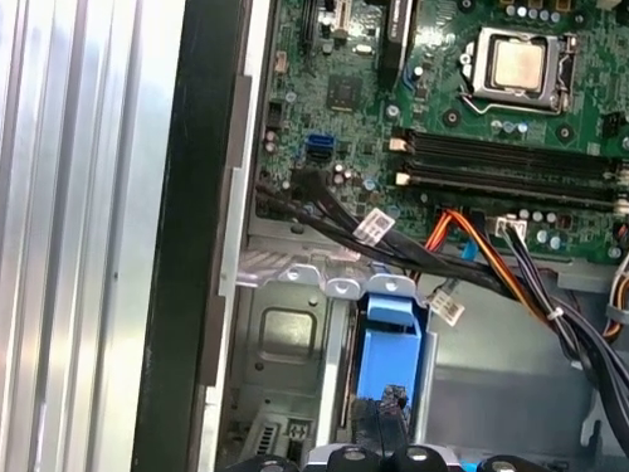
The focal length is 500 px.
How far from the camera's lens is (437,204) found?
0.972 ft

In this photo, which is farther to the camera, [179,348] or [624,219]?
[624,219]

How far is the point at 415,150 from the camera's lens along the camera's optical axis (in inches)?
12.18

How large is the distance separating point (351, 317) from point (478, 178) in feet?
0.546

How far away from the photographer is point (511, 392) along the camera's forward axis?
340 millimetres

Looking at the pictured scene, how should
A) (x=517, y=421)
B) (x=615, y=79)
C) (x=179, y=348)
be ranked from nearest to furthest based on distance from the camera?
(x=179, y=348), (x=615, y=79), (x=517, y=421)

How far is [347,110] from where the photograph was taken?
0.318m

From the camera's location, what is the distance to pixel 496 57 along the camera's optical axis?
31.0cm

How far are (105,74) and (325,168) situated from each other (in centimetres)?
16.4

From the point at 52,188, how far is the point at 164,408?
23.5 centimetres

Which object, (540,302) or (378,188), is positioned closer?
(540,302)

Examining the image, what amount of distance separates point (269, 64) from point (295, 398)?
8.78 inches

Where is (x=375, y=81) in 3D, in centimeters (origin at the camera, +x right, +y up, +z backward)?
(4.0, 10.0, -31.7)

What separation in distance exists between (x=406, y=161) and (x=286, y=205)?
0.085 meters

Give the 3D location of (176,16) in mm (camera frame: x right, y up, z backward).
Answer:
(-93, 148, -338)

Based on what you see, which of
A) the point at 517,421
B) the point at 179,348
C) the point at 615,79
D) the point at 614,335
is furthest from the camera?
the point at 517,421

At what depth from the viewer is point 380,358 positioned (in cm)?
18.5

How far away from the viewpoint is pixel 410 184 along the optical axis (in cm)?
31.1

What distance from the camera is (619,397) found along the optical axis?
0.750 ft

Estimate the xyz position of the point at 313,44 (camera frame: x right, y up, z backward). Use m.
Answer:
(0.000, 0.123, -0.317)

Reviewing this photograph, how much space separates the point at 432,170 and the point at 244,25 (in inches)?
6.92

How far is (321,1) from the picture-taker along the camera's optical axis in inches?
12.30
